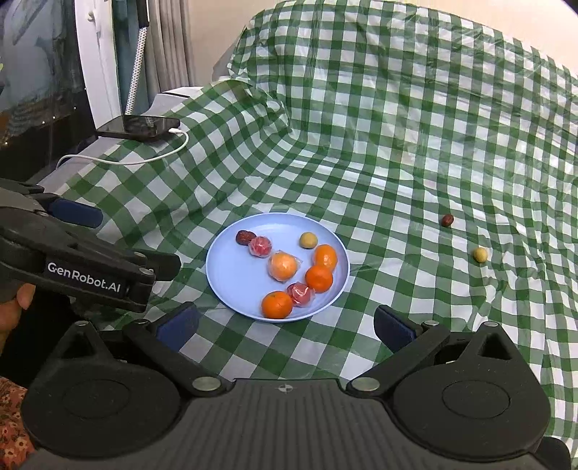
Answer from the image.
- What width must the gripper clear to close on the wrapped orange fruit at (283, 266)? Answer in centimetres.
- ~4.1 centimetres
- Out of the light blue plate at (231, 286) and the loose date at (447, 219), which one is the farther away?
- The loose date
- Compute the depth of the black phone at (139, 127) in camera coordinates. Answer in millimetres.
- ~383 millimetres
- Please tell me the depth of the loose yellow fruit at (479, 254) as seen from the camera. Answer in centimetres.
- ~39.2 centimetres
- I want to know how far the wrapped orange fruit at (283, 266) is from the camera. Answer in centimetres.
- ~35.8 centimetres
